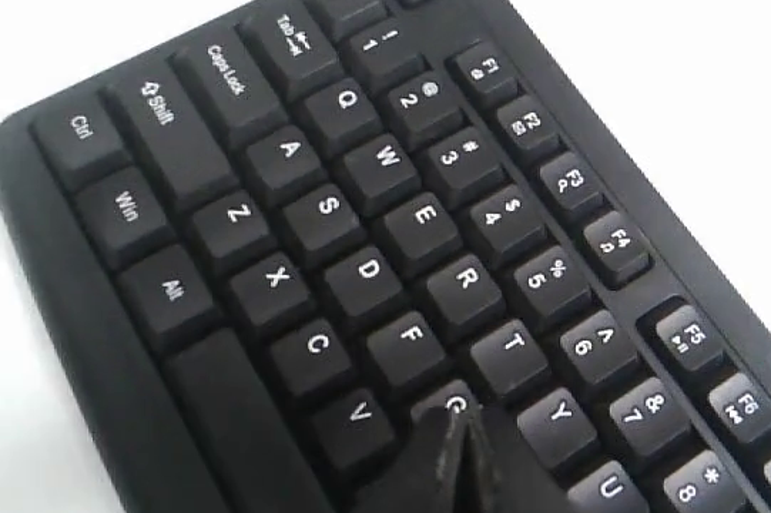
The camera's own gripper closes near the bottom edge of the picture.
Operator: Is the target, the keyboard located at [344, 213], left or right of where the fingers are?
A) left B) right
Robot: A) left
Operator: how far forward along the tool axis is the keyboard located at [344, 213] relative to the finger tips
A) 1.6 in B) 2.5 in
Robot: B) 2.5 in
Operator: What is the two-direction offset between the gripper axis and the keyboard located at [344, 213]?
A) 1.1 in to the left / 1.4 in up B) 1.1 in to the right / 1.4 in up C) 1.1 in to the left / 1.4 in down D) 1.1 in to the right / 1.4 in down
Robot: A) 1.1 in to the left / 1.4 in up
